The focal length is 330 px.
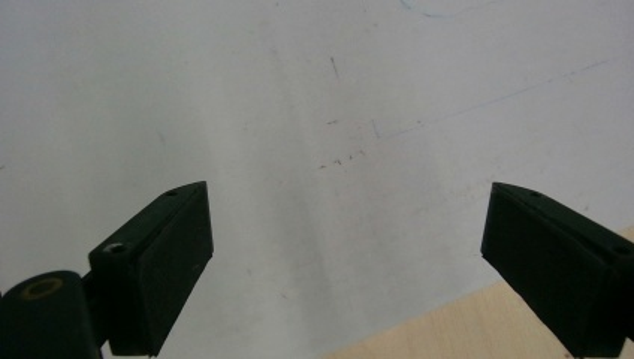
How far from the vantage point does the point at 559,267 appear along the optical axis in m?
0.070

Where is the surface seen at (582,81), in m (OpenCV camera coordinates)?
(0.208, -0.076, 0.253)

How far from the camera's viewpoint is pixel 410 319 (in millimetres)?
219

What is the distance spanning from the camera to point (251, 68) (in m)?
0.220

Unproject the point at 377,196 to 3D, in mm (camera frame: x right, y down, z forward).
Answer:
(42, 12, 223)

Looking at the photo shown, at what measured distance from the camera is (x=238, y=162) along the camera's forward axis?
213mm

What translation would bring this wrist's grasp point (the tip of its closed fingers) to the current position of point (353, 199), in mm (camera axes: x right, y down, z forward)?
(16, 7, 109)

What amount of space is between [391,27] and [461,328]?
0.218m

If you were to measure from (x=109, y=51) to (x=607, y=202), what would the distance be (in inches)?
14.65

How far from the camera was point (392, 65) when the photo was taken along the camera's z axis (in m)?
0.233

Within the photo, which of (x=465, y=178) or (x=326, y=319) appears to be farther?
(x=465, y=178)

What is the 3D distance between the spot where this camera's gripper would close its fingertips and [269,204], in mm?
109

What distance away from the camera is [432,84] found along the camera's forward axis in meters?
0.236

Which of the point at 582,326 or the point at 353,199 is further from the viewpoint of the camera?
the point at 353,199

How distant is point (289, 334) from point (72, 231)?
14.9 cm

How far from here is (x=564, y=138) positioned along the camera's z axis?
24.6 centimetres

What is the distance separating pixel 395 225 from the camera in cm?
22.3

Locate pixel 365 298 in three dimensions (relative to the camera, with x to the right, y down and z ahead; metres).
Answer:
(0.033, 0.079, 0.216)

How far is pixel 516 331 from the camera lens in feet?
0.747

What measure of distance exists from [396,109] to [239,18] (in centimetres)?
12.6

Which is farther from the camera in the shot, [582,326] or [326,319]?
[326,319]

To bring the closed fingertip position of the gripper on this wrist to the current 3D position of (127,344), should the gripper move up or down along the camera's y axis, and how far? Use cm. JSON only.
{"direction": "down", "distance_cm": 2.7}

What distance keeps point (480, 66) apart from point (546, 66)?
5.6cm

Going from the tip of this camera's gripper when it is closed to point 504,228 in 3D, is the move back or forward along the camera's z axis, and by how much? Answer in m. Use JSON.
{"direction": "back", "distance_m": 0.025}

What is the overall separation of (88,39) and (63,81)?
0.031 metres
